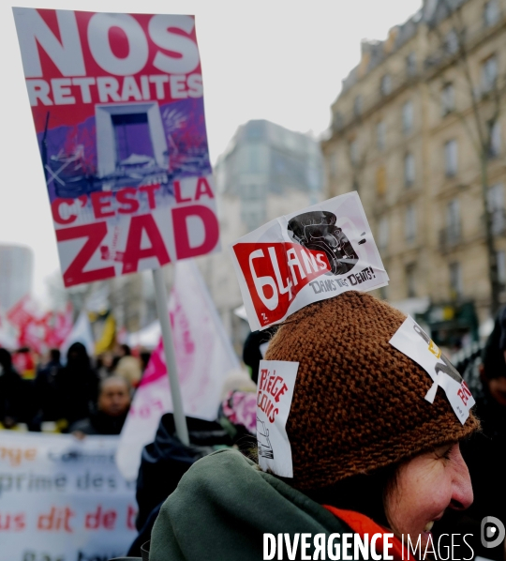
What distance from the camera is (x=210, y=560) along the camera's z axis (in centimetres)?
103

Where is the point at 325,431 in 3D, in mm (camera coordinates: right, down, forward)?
(130, 270, 1058)

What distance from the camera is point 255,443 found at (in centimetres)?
157

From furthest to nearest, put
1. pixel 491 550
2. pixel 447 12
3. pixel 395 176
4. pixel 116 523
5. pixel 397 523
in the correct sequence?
1. pixel 395 176
2. pixel 447 12
3. pixel 116 523
4. pixel 491 550
5. pixel 397 523

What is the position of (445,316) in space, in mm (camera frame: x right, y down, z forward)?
(6683, 1252, 20453)

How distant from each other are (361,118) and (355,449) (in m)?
30.7

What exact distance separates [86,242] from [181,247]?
0.41 metres

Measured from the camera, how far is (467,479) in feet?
3.69

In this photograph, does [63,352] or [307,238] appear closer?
[307,238]

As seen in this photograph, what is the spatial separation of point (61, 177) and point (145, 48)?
659 mm

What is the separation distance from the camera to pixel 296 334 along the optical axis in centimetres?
117

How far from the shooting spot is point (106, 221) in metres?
2.50

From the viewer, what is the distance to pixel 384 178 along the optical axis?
30.7 meters

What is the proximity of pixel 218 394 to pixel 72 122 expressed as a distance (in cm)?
194

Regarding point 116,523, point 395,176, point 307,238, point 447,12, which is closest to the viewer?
point 307,238

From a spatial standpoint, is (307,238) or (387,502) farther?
(307,238)

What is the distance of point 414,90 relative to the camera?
27265 mm

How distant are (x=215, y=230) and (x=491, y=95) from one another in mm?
13346

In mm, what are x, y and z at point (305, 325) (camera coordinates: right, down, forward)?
(105, 90, 1169)

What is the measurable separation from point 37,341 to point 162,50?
607 inches

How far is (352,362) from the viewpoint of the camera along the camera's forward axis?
1.07m

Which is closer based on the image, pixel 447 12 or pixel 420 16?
pixel 447 12

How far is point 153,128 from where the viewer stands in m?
2.54
